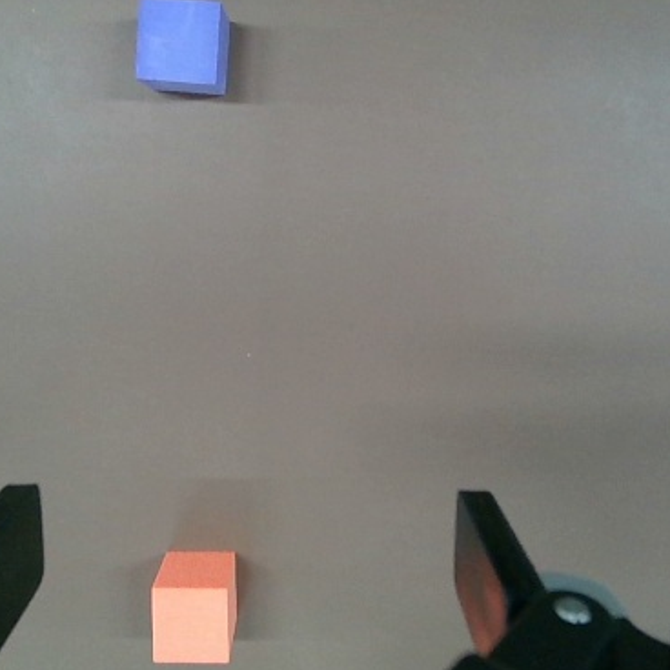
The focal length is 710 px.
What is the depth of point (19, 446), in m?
0.603
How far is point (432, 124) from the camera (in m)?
0.576
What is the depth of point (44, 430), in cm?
60.1
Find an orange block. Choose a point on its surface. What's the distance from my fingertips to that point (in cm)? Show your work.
Where the fingertips would meet: at (254, 503), depth ≈ 16.4 cm
Orange block: at (197, 605), depth ≈ 55.3 cm
Ahead = object depth - fingertip depth = 55.3 - 16.4 = 38.9 cm
Right of the fingertips ≈ -7.1 cm
Down from the fingertips ≈ 22.3 cm
Total distance = √(ahead² + right² + down²) = √(38.9² + (-7.1)² + 22.3²) = 45.4 cm
